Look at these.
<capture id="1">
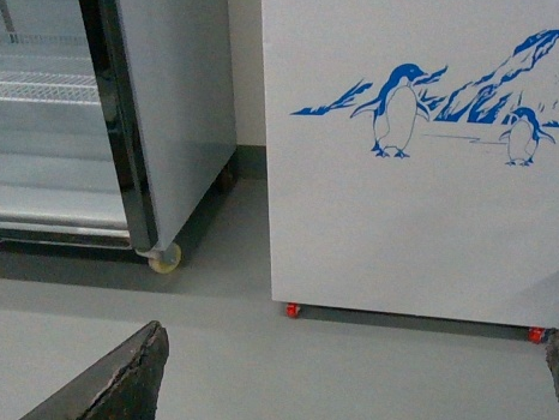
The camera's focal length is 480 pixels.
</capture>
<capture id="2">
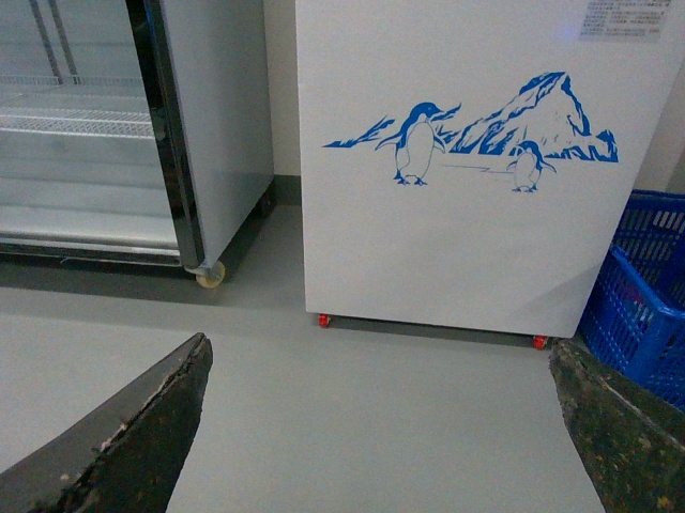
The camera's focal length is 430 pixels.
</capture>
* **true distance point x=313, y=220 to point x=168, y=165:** 26.9 cm
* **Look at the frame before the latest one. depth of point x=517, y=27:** 58.2 cm
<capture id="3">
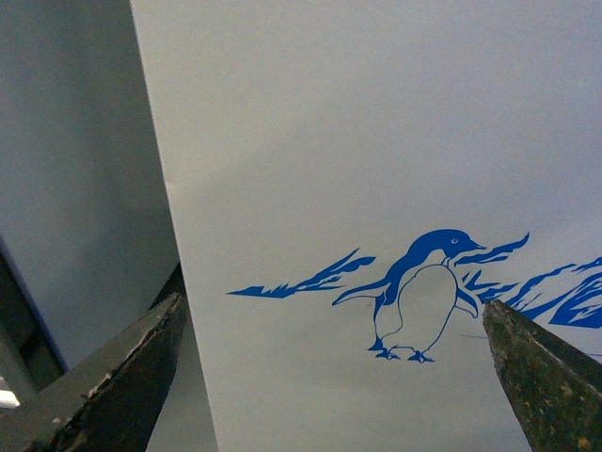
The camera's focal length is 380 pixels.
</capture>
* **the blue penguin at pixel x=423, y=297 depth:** 25.2 cm
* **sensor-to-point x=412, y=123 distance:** 20.0 cm
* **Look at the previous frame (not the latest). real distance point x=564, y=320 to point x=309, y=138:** 55.9 cm
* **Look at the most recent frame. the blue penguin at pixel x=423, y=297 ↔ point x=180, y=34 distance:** 21.3 cm
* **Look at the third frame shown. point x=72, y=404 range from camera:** 6.2 cm
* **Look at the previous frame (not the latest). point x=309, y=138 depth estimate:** 68.0 cm
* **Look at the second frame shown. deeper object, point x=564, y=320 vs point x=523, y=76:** Point x=564, y=320
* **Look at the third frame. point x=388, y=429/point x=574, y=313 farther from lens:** Point x=388, y=429
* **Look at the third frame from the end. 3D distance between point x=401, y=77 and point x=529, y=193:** 25.3 cm
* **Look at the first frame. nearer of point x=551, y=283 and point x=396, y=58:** Point x=396, y=58
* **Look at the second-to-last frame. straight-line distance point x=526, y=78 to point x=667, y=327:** 41.6 cm
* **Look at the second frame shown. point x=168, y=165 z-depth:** 74.2 cm
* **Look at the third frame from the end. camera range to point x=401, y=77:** 63.7 cm
